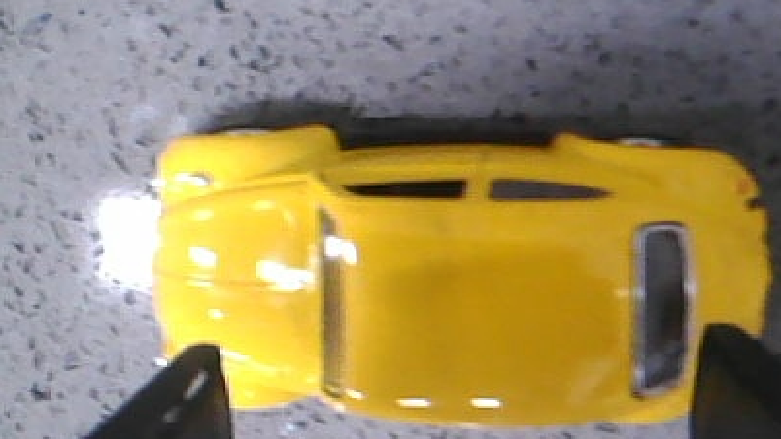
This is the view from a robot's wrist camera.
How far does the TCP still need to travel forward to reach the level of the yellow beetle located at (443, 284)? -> around 1.1 in
